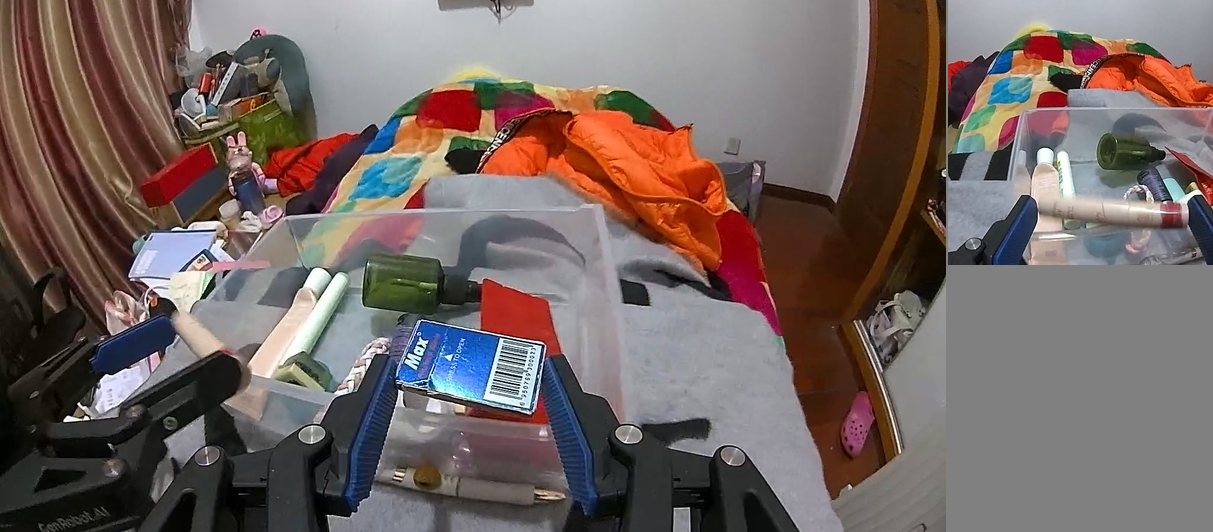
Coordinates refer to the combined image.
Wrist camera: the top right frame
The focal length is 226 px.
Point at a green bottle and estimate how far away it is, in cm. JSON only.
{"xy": [1127, 151], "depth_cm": 25.3}
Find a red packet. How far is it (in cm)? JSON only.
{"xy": [1208, 180], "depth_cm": 22.7}
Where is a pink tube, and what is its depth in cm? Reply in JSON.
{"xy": [1045, 180], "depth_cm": 23.5}
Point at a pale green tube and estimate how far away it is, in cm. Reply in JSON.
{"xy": [1067, 175], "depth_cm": 24.3}
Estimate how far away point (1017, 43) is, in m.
0.746
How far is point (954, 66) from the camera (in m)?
0.885
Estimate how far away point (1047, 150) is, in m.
0.264
